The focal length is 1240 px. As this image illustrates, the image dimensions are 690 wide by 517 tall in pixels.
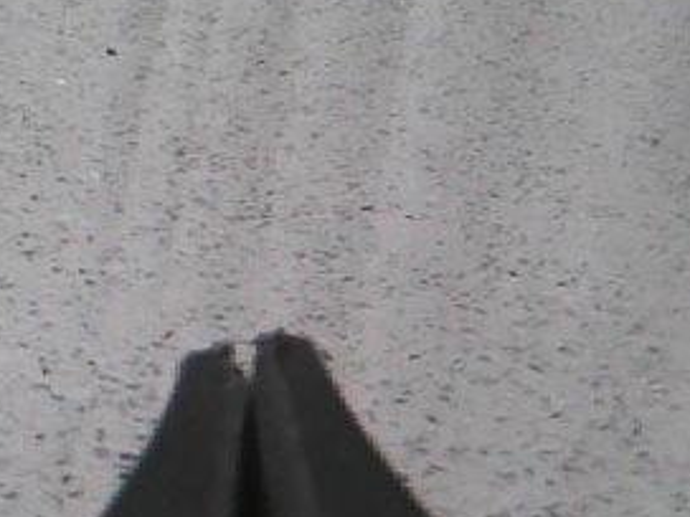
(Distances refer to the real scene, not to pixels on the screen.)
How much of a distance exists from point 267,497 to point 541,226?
0.220 m

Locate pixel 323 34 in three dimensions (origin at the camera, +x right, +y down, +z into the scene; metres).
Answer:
(-0.006, -0.070, 0.382)

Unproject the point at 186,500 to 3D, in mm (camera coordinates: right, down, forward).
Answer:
(-11, 16, 86)

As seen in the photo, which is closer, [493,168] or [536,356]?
[536,356]

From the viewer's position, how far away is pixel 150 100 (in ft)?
1.079

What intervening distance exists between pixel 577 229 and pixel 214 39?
129mm

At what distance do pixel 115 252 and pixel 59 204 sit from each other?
0.023 m

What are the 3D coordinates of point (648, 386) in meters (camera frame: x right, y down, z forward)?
(0.059, 0.025, 0.256)

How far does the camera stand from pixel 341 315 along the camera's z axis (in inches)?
10.29

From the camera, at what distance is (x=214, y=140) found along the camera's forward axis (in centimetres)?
31.5

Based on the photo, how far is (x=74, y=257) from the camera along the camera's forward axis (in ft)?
0.868

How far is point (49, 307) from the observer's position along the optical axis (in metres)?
0.248

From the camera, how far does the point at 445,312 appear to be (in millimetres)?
266

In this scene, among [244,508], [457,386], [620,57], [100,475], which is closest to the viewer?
[244,508]

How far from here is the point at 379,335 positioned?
0.258 metres

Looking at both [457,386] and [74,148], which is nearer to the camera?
[457,386]

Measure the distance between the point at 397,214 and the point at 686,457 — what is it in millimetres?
88

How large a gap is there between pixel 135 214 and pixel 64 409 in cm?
6.7

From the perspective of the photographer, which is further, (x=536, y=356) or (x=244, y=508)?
(x=536, y=356)

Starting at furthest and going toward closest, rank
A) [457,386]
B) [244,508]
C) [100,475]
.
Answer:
1. [457,386]
2. [100,475]
3. [244,508]

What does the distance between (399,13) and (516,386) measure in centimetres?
18.7

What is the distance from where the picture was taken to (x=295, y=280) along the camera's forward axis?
26.9 cm

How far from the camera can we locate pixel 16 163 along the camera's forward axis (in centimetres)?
29.2
